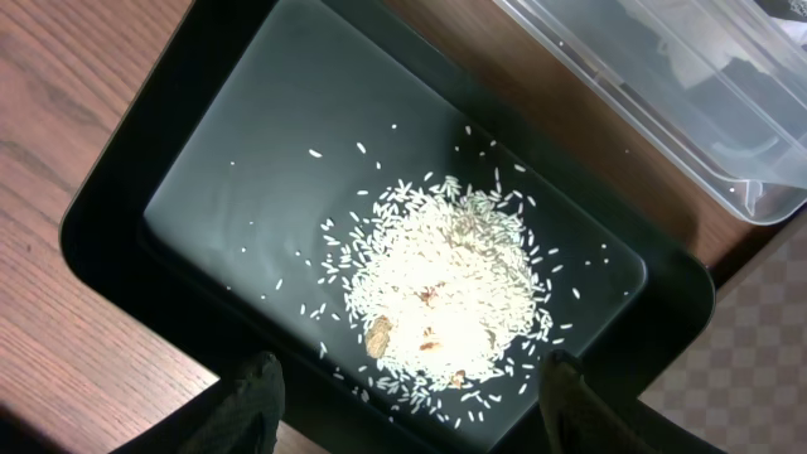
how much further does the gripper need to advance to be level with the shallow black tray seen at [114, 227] Roughly 124 mm.
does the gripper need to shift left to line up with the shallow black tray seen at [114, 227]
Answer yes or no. Yes
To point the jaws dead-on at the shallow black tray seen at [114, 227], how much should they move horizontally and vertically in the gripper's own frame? Left: 156 mm; down: 23 mm.
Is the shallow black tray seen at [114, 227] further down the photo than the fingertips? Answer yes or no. No.
